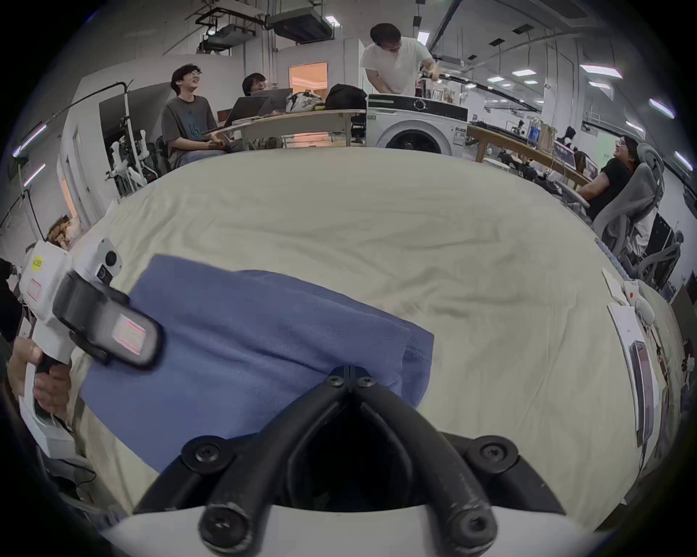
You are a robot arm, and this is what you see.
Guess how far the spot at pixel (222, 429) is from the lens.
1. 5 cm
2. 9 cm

2

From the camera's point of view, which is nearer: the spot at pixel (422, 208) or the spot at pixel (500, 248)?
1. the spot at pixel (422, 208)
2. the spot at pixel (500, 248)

2

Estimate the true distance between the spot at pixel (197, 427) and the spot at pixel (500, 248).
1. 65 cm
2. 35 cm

2

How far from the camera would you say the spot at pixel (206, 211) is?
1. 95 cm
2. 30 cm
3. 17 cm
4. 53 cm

2

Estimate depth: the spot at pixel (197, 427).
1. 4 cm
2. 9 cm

2

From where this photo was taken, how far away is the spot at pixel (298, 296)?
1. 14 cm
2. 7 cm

1

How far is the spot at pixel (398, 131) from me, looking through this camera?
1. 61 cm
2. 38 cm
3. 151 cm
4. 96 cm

4

